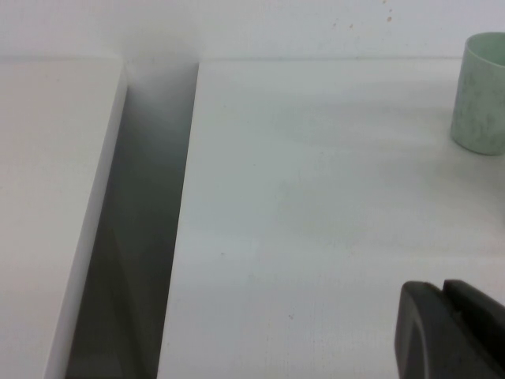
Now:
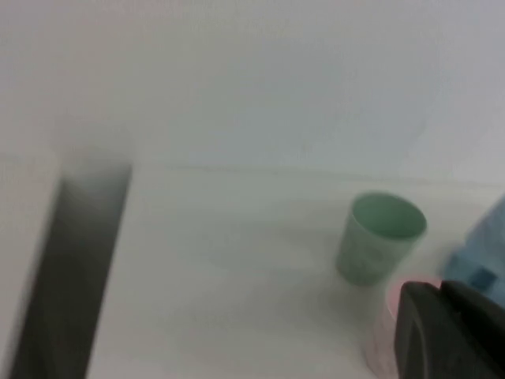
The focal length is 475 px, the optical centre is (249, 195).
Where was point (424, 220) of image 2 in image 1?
out of view
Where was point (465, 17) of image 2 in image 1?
out of view
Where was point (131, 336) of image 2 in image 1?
[205, 191]
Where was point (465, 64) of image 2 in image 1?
out of view
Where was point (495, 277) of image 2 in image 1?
out of view
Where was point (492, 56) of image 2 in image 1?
out of view
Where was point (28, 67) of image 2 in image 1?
out of view
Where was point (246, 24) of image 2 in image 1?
out of view
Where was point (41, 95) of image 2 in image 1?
out of view
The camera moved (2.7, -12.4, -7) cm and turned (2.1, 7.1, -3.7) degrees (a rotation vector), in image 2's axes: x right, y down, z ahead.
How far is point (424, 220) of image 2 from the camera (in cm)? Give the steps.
Match in image 1: out of view, so can't triangulate
Depth by eye: about 49.7 cm
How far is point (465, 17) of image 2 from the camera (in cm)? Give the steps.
Match in image 1: out of view, so can't triangulate
Depth by eye: about 54.0 cm
